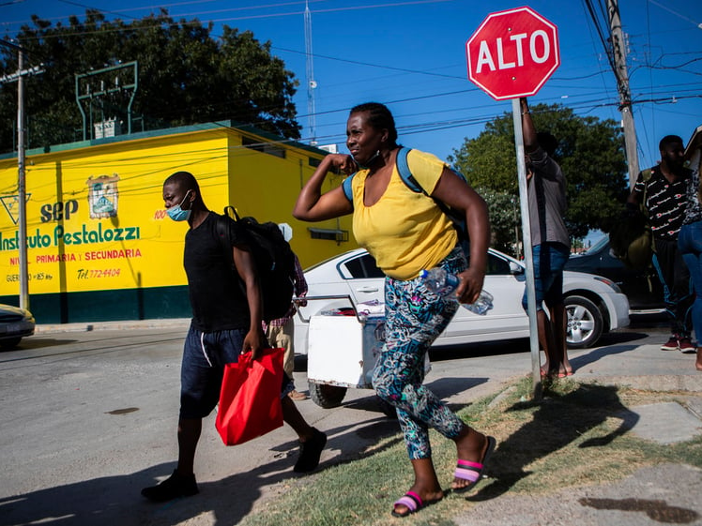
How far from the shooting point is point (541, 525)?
7.87 feet

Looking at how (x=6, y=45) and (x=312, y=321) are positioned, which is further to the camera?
(x=6, y=45)

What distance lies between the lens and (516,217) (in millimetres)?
35915

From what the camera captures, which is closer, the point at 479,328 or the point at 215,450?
the point at 215,450

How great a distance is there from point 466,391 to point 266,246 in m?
2.87

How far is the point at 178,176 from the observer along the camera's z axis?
376 cm

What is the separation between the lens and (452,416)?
9.08 feet

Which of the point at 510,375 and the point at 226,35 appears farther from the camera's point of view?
the point at 226,35

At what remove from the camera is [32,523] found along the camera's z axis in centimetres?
332

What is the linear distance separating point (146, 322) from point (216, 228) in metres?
16.5

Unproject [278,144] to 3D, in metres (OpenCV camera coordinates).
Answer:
(-2.56, -4.17, 22.24)

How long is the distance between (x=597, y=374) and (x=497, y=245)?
3626 cm

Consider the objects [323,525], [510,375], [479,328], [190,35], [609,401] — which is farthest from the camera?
[190,35]

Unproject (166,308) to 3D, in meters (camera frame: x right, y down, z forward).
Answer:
(-5.94, 1.45, 20.42)

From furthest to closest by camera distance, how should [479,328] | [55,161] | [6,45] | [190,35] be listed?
[190,35] → [55,161] → [6,45] → [479,328]

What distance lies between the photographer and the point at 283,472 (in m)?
3.93

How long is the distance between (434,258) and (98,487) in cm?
263

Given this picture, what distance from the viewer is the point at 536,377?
165 inches

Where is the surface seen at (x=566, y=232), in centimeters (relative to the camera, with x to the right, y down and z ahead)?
(169, -24, 492)

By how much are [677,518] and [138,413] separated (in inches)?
195

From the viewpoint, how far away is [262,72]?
3191 centimetres

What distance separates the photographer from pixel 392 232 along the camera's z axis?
107 inches

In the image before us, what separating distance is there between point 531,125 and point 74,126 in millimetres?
29528
